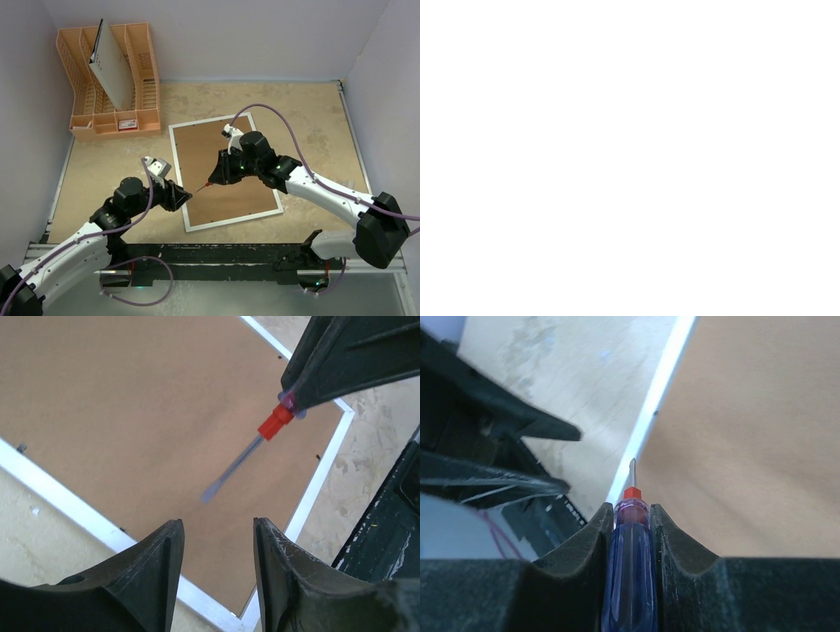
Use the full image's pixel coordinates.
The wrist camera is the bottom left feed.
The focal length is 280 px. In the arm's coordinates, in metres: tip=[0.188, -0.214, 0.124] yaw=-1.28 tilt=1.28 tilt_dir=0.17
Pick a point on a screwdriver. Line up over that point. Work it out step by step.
Screwdriver: pixel (239, 460)
Where the gripper would land: (175, 554)
Gap right in the image ≈ 0.057 m
Gap up in the image ≈ 0.096 m
Image right, in the arm's axes = (cos(yaw), sin(yaw)) = (cos(-1.28), sin(-1.28)) = (0.287, -0.958)
Image up, in the arm's axes = (-sin(yaw), cos(yaw)) = (0.958, 0.287)
Move = gap right × image right + gap up × image up = 0.057 × (0.287, -0.958) + 0.096 × (0.958, 0.287) = (0.108, -0.027) m
New position = tip + move = (0.188, -0.214) + (0.108, -0.027) = (0.296, -0.241) m
Length of the move = √(0.108² + (-0.027)²) = 0.111 m
Lined up already (within 0.02 m)? 0.111 ≥ 0.02, so no
